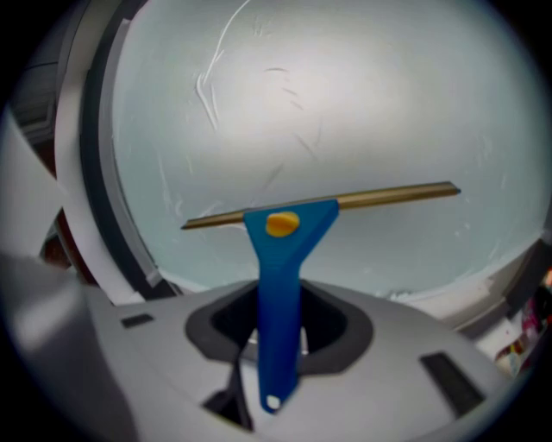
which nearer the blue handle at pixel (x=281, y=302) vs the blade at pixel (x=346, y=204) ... The blue handle
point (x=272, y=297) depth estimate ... 8.5 cm
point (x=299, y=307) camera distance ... 8.8 cm
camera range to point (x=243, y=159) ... 12.8 cm
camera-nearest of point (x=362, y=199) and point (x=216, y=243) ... Point (x=362, y=199)
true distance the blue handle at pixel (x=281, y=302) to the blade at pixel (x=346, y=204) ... 10.5 cm
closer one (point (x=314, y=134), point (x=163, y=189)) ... Point (x=314, y=134)
